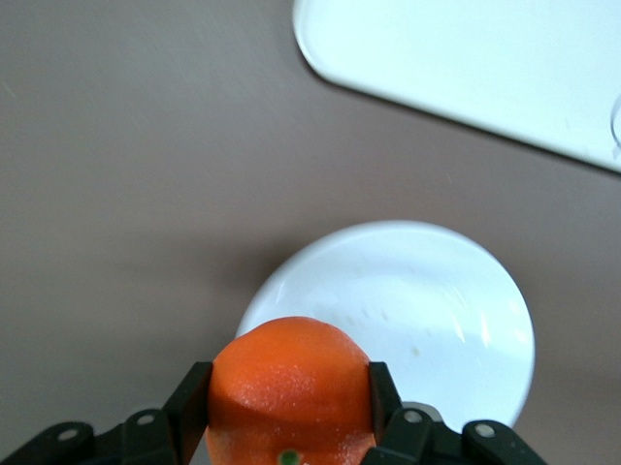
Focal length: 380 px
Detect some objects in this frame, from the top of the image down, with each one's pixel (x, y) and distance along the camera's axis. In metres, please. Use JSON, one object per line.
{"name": "white cutting board", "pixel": [544, 74], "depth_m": 0.272}
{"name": "white plate", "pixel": [452, 329], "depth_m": 0.301}

